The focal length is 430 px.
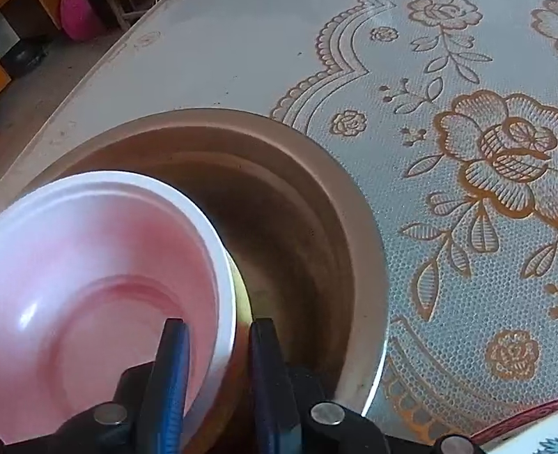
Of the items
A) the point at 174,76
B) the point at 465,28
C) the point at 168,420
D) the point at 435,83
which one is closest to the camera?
the point at 168,420

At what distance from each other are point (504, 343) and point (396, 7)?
0.830 feet

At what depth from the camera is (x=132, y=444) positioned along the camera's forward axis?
0.072 meters

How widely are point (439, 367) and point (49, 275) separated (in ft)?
0.522

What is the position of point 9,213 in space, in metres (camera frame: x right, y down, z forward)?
(-0.105, -0.005, 0.144)

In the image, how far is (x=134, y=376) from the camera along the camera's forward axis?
0.094 meters

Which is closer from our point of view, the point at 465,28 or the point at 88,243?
the point at 88,243

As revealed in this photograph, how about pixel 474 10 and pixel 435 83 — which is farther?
pixel 474 10

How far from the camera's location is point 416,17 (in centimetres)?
27.3

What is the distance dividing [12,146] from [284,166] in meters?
2.260

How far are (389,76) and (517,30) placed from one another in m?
0.112

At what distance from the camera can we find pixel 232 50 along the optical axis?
301 mm

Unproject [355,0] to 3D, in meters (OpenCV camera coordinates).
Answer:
(0.066, -0.179, 0.305)

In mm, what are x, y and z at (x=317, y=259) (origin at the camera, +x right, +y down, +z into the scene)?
(13, 11, 140)

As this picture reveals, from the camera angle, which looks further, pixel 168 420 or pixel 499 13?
pixel 499 13

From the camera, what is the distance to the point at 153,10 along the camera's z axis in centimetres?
39.5

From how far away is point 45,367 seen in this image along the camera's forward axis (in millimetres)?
156

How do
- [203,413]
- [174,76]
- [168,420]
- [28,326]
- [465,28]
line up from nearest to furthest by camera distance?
[168,420]
[203,413]
[28,326]
[465,28]
[174,76]

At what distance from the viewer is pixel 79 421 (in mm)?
72

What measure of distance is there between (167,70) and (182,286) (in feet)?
0.694

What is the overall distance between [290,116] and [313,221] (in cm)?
11.4

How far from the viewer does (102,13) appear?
2.190 meters

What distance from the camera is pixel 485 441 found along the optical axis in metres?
0.100
